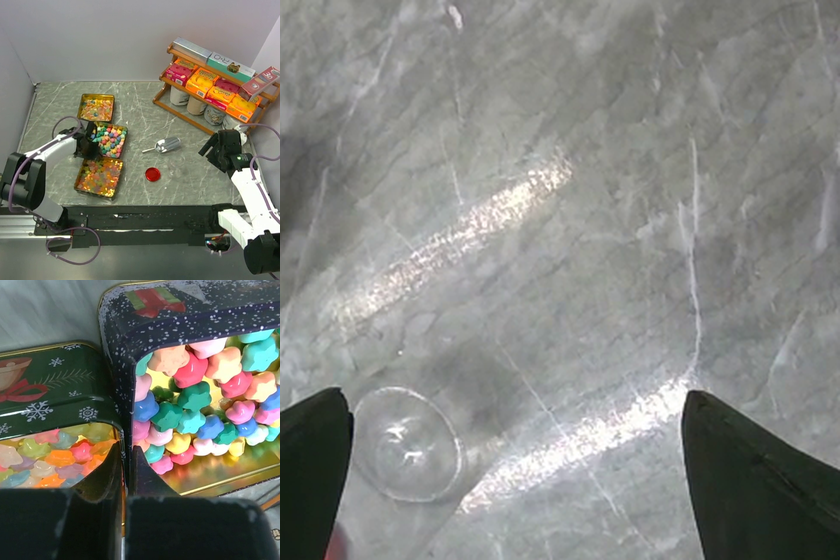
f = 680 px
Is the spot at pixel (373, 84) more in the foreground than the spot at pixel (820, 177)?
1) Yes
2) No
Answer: 2) No
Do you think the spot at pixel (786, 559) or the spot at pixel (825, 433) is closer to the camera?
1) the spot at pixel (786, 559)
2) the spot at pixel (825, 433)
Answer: 1) the spot at pixel (786, 559)
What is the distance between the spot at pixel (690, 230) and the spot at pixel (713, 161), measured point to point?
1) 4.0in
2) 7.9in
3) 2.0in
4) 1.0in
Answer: 4) 1.0in
